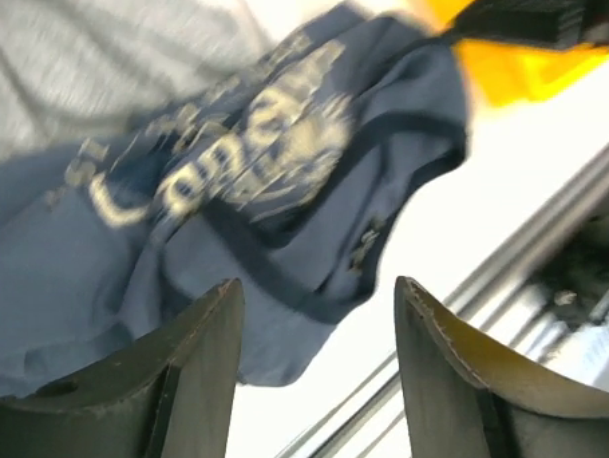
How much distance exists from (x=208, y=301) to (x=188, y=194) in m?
0.168

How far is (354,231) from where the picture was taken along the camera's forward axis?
370 mm

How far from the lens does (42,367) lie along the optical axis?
28.7 centimetres

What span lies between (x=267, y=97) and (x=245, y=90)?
0.063ft

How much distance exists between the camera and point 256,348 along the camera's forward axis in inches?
11.59

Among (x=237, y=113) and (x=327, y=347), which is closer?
(x=237, y=113)

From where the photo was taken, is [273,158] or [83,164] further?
[273,158]

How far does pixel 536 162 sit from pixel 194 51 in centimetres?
35.6

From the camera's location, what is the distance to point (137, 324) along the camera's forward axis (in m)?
0.278

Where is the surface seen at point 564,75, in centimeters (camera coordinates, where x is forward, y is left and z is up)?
(47.2, -23.9, 14.1)

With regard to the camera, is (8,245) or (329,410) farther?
(329,410)

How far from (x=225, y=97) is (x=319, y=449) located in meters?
0.251

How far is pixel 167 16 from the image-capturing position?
1.152ft

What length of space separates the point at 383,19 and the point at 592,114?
30.7 centimetres

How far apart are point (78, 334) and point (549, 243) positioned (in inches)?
16.75

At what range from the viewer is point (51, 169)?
290 mm

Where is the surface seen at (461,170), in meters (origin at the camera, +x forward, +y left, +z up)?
(0.479, -0.144, 0.054)

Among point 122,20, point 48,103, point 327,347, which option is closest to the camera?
point 48,103

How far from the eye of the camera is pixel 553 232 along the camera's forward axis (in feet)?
1.676

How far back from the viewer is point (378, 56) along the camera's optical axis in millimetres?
409

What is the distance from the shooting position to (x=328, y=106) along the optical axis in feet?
1.189

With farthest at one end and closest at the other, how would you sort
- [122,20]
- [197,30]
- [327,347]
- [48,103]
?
[327,347], [197,30], [122,20], [48,103]

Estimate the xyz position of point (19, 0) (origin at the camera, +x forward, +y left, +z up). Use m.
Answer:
(0.306, 0.168, 0.135)
